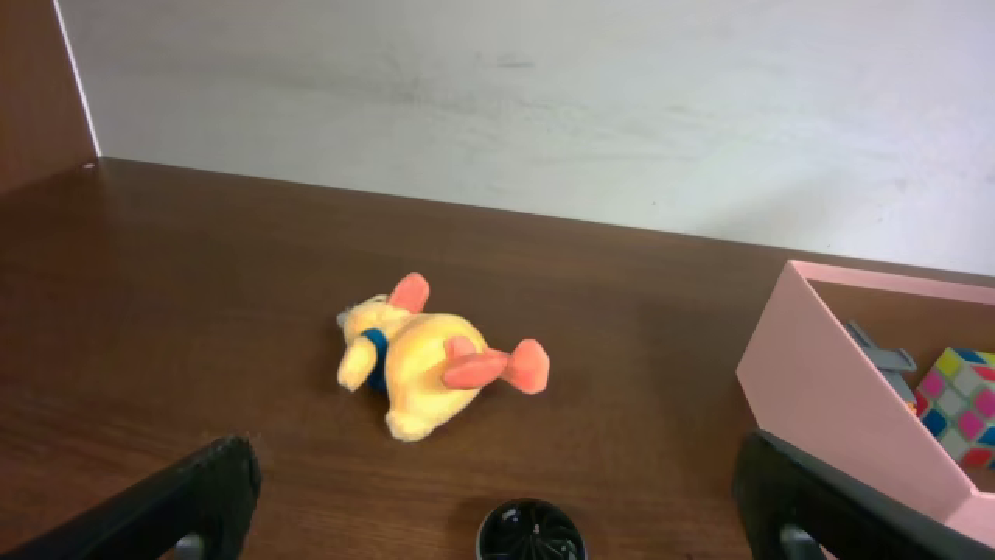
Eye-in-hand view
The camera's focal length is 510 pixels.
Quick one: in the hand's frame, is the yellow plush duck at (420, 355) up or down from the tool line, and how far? 0.099 m down.
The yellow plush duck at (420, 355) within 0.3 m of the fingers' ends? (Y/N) Y.
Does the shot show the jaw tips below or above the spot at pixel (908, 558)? Above.
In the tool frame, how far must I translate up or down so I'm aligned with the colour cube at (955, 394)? 0.149 m down.
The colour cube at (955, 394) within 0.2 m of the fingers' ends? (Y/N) N.
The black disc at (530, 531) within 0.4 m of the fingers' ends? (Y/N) Y.
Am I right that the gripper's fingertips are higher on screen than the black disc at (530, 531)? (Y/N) Y.
